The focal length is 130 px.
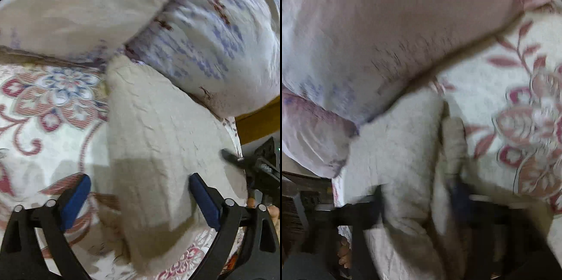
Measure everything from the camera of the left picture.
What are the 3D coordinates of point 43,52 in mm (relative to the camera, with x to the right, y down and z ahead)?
(-101, -92, 87)

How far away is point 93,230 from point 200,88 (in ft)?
0.854

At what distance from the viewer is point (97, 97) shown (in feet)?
0.451

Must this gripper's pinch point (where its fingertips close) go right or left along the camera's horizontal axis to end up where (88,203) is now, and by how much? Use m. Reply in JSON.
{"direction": "left", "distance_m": 0.047}

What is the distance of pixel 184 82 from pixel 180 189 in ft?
0.561

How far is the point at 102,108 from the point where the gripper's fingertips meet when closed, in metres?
0.082

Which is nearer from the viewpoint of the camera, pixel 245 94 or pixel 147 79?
pixel 147 79

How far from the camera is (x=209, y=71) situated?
170 mm

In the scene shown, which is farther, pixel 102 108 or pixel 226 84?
pixel 226 84

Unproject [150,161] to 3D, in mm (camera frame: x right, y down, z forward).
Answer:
(9, 17, 106)

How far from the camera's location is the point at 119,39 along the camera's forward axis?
0.338ft

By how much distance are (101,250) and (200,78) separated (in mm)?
268

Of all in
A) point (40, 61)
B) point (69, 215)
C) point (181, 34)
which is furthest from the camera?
point (181, 34)

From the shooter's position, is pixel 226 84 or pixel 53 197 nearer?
pixel 53 197

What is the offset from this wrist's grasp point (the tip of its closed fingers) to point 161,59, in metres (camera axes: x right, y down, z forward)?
(0.030, -0.152, 0.033)

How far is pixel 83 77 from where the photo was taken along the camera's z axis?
0.130 m

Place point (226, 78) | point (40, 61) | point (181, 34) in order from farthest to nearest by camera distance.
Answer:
1. point (226, 78)
2. point (181, 34)
3. point (40, 61)

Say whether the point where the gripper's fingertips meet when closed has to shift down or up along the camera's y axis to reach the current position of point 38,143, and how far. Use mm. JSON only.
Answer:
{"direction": "up", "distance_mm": 34}

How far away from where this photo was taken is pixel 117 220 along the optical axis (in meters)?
0.110

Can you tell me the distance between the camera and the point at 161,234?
3.32 inches

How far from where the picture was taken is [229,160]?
193 millimetres

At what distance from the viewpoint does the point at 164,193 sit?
97 millimetres

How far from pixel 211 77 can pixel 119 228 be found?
249mm

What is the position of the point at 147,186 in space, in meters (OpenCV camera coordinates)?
(0.006, 0.037, 0.099)

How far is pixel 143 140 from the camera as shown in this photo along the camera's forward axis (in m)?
0.113

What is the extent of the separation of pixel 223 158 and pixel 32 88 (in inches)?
10.96
